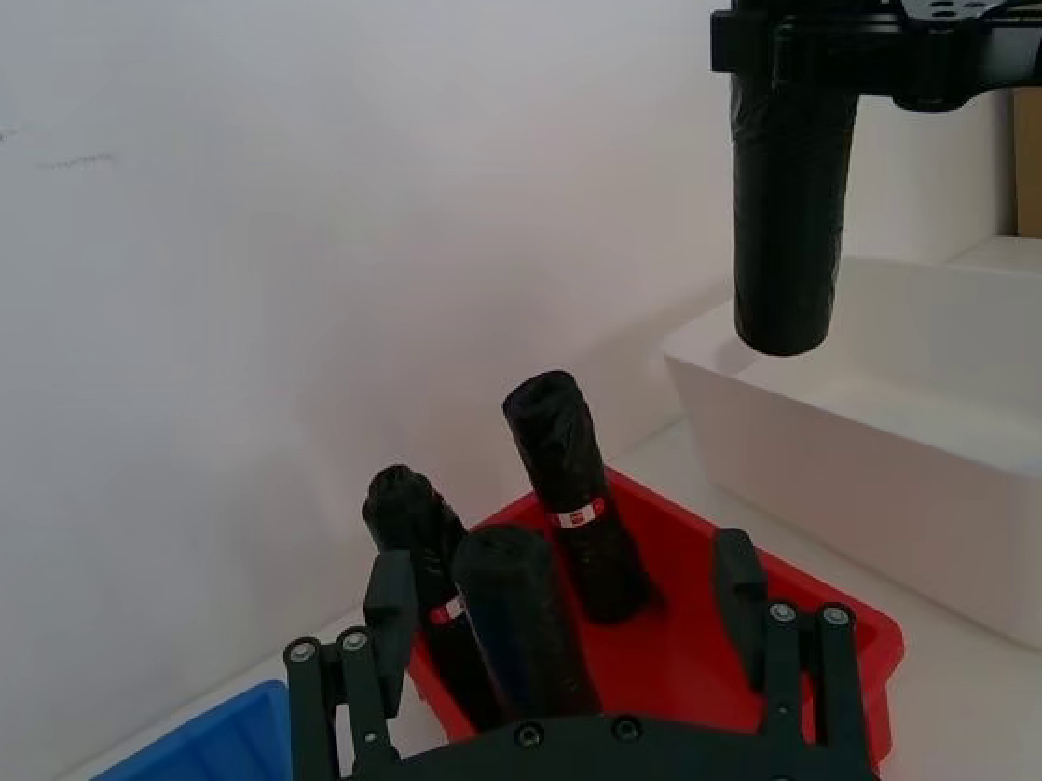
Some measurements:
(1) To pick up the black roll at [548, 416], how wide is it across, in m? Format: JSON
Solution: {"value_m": 0.039}
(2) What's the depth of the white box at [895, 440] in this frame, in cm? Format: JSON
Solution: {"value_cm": 36.2}
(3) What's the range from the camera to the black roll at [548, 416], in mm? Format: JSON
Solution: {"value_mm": 394}
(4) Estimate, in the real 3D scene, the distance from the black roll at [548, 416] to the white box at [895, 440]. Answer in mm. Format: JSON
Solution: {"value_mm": 174}
